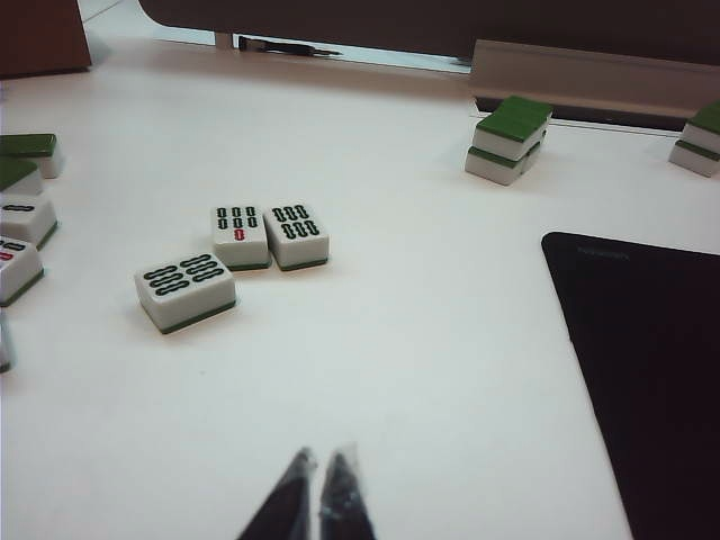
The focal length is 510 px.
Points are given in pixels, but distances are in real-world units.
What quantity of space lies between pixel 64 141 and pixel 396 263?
1.065 feet

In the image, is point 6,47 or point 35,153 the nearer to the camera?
point 35,153

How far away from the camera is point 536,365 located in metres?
0.283

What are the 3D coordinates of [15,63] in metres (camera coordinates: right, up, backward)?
(-0.378, 0.222, -0.543)

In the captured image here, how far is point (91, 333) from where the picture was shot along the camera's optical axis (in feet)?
0.901

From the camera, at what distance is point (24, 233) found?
317 mm

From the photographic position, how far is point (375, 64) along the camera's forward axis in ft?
2.333

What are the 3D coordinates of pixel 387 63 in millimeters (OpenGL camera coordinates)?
(25, 293, -721)

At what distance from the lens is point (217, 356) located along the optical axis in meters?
0.269

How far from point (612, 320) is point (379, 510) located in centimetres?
19.3

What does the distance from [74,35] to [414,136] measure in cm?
38.9

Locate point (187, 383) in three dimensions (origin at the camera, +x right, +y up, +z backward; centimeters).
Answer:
(-9.0, -5.5, -25.4)

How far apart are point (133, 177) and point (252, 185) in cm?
9.4

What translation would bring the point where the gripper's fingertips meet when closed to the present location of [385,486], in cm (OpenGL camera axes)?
(1.6, -5.4, -12.4)

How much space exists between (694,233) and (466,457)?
1.014ft

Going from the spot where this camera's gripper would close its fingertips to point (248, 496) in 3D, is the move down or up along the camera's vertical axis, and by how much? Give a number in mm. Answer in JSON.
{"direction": "down", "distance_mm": 54}

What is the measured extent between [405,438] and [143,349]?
0.143 m

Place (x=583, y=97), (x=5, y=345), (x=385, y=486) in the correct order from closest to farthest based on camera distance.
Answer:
(x=385, y=486) < (x=5, y=345) < (x=583, y=97)

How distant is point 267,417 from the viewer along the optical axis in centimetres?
24.1

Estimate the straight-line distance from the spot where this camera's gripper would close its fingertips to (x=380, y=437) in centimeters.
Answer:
14.9

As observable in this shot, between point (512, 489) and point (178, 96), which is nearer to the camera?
point (512, 489)

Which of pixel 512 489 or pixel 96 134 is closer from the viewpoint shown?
pixel 512 489

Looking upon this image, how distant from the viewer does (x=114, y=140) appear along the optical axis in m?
0.462

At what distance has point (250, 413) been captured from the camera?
24.3cm

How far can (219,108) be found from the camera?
1.776ft

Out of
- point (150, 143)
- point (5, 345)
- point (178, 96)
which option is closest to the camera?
point (5, 345)

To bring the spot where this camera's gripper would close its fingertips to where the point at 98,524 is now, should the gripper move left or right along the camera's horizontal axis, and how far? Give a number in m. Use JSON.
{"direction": "left", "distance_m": 0.095}
